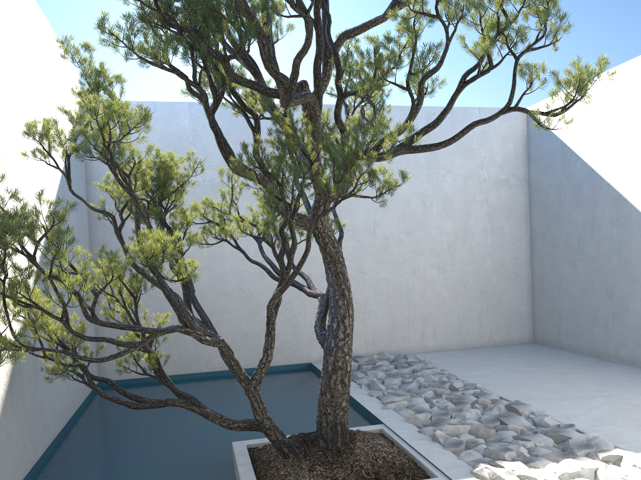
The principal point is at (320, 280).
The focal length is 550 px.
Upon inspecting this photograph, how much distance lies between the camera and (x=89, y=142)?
2.07 meters

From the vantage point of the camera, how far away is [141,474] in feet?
10.2

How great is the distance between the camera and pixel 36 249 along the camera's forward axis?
178cm

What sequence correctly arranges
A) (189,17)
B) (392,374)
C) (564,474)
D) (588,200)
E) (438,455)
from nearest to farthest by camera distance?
(189,17) → (564,474) → (438,455) → (392,374) → (588,200)

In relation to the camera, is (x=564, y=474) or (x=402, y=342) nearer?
(x=564, y=474)

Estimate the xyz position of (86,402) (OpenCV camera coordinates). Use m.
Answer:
(-2.03, 1.07, 4.82)

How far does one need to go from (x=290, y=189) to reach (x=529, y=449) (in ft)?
6.49

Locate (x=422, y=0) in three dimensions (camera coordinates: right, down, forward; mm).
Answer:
(377, -1038, 2052)

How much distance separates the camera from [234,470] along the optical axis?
3107 millimetres

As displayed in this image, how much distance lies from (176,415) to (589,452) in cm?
290

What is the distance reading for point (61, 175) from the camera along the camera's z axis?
4339 millimetres

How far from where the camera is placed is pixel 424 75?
210 cm

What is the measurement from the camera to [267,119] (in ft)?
11.0

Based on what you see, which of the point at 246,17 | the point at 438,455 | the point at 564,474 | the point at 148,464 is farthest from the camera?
the point at 148,464

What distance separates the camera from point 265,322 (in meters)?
5.82

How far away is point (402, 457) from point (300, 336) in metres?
2.98

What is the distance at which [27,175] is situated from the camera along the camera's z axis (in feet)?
11.1

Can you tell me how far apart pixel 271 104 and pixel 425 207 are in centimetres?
365

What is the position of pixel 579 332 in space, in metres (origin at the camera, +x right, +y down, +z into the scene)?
(2.70, 0.54, 5.77)

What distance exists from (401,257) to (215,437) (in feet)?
10.5

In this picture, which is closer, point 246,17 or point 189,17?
point 246,17

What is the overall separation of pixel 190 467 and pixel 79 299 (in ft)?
5.02

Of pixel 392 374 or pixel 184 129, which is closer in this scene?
pixel 392 374
